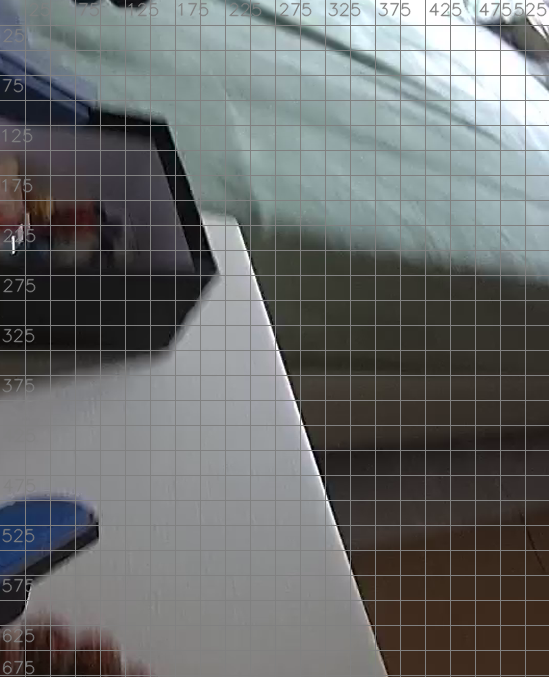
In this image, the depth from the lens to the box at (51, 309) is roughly 232 mm.
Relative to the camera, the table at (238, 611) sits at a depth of 229 mm.
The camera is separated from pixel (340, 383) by 619 mm.
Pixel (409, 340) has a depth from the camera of 592 mm.
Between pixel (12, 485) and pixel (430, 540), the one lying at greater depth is pixel (430, 540).
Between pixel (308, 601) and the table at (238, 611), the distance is 32 mm.
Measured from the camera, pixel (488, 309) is 600 mm away.
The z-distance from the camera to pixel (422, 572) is 856 mm.
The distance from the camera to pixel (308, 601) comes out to 246 mm.
